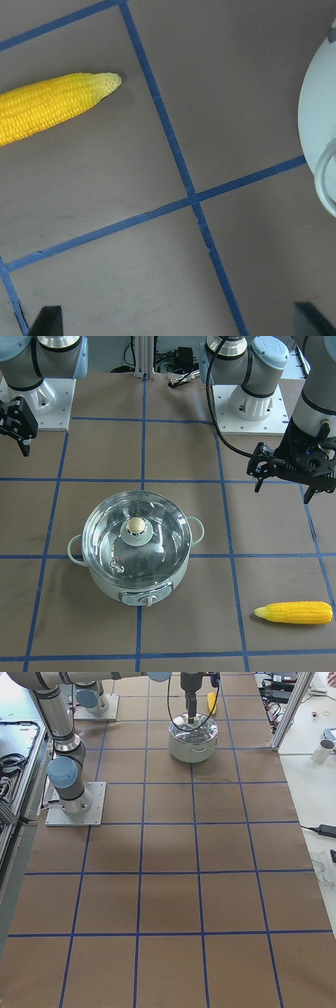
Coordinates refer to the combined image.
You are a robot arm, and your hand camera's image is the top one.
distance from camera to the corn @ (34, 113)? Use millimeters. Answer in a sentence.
The camera is separated from the corn @ (34, 113) by 381 millimeters.
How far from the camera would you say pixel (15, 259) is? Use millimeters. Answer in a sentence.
Pixel (15, 259) appears at a camera distance of 428 millimeters.
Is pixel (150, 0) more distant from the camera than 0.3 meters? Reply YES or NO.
YES.
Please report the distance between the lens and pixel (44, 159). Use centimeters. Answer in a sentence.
Relative to the camera, pixel (44, 159) sits at a depth of 42.5 centimeters.
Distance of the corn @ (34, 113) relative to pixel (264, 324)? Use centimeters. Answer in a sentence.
Pixel (264, 324) and the corn @ (34, 113) are 34.5 centimeters apart.
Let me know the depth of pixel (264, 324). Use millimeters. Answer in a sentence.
The distance from the camera to pixel (264, 324) is 430 millimeters.
